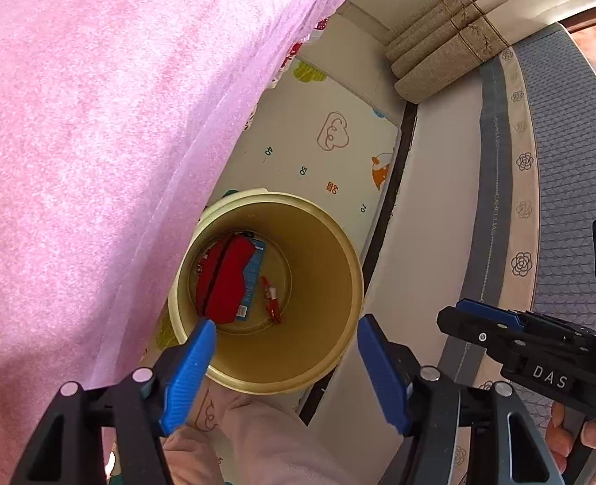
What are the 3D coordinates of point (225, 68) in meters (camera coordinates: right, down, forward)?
(-0.042, -0.105, 0.135)

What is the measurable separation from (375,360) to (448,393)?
0.034 metres

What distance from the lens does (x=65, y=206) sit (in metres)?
0.083

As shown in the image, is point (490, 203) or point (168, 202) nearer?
point (168, 202)

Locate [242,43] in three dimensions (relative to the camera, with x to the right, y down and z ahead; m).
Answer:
(-0.033, -0.124, 0.134)

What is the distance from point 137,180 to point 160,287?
17.5cm

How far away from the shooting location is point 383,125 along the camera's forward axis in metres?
0.813

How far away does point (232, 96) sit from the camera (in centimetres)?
20.1

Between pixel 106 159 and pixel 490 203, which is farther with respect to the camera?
pixel 490 203

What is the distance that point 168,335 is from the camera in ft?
1.765

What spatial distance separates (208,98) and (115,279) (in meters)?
0.118

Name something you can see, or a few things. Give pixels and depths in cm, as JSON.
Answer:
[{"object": "bed", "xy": [87, 134], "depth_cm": 8.5}, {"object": "yellow bucket", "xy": [333, 275], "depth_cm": 46.9}]

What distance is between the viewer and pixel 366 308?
2.130ft

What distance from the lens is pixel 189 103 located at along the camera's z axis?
120mm

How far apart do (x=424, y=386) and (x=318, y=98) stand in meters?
0.808

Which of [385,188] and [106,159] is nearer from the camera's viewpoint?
[106,159]

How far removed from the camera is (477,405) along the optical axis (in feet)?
0.200

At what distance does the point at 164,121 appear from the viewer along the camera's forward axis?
11.2cm
